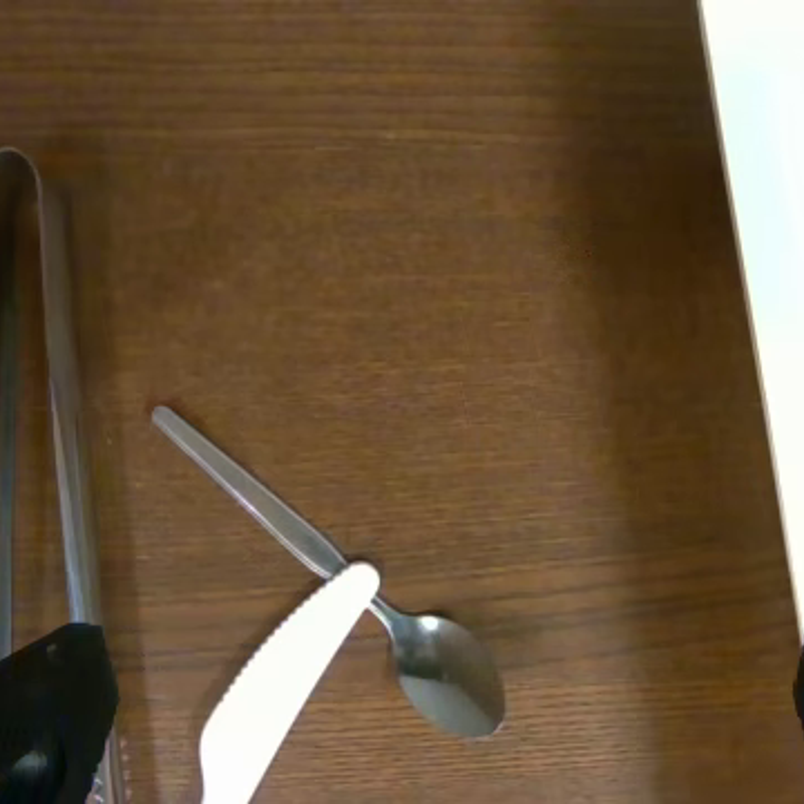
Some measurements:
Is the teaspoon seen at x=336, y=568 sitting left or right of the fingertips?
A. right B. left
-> B
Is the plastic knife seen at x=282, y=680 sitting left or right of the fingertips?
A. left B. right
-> A
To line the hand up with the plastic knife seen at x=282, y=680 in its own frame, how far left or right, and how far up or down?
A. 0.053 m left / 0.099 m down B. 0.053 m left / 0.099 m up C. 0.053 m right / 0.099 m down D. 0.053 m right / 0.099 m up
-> A
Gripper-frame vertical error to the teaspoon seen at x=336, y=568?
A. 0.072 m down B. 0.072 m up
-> A
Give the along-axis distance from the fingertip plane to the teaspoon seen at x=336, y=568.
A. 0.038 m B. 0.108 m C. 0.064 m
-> B
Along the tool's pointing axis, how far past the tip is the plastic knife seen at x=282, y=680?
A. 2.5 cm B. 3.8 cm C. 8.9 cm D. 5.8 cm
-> C
